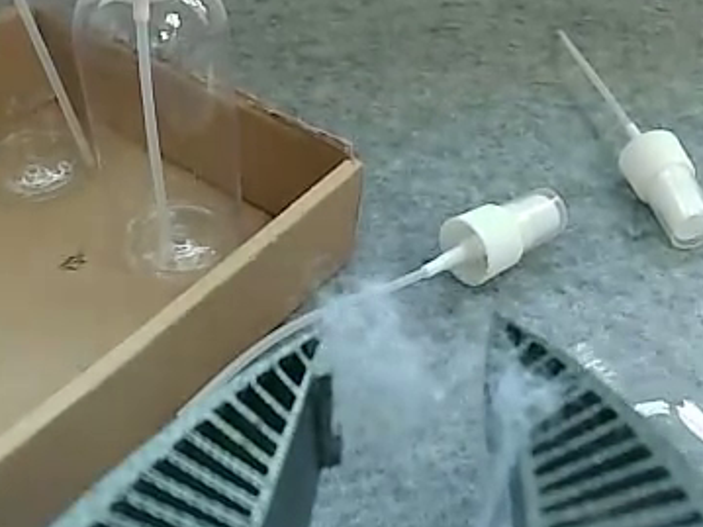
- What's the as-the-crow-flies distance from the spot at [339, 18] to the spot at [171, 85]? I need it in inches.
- 7.2 inches
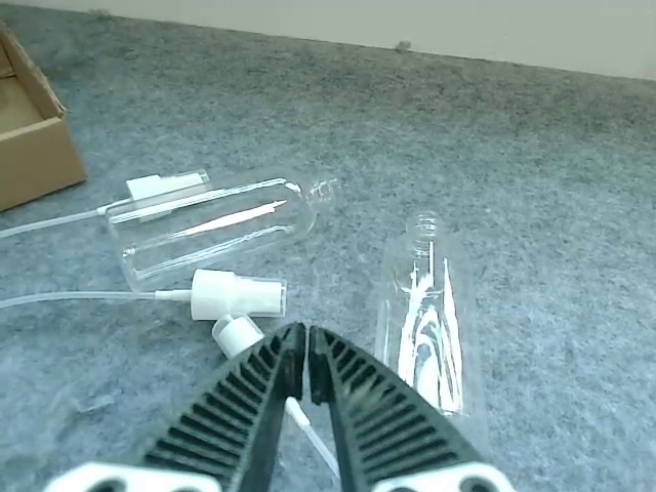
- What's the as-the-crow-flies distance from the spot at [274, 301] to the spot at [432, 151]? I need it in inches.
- 6.4 inches
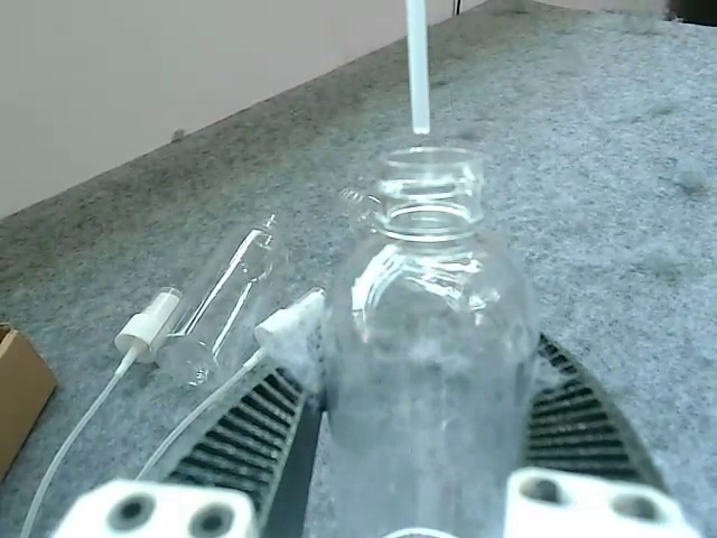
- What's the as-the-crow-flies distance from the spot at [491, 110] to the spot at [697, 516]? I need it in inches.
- 13.4 inches
